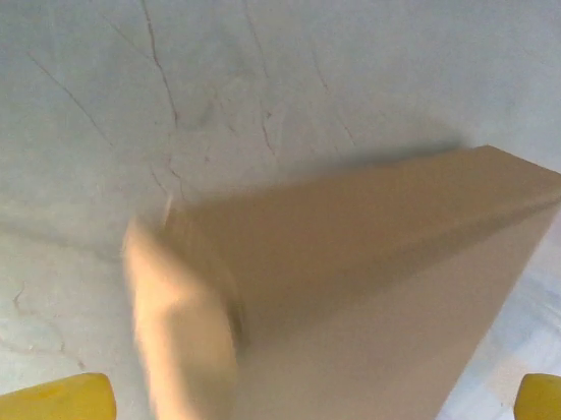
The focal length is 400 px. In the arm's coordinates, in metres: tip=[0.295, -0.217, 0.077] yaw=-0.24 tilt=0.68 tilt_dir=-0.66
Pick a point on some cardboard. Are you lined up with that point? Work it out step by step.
Cardboard: pixel (415, 272)
Where the gripper would land if it went straight down: (205, 259)
Gap right in the image ~ 0.042 m
Gap up in the image ~ 0.009 m (measured in the arm's xy plane; from this camera angle, the point appears below the landing spot)
Image right, in the arm's axes = (cos(yaw), sin(yaw)) = (cos(-0.24), sin(-0.24)) = (0.971, -0.238)
Image up, in the arm's axes = (-sin(yaw), cos(yaw)) = (0.238, 0.971)
Move = gap right * image right + gap up * image up = 0.042 * (0.971, -0.238) + 0.009 * (0.238, 0.971) = (0.043, -0.001) m
New position = tip + move = (0.295, -0.217) + (0.043, -0.001) = (0.338, -0.218) m
Distance to move = sqrt(0.043**2 + (-0.001)**2) = 0.043 m
Lined up (within 0.02 m)? 0.043 >= 0.02, so no
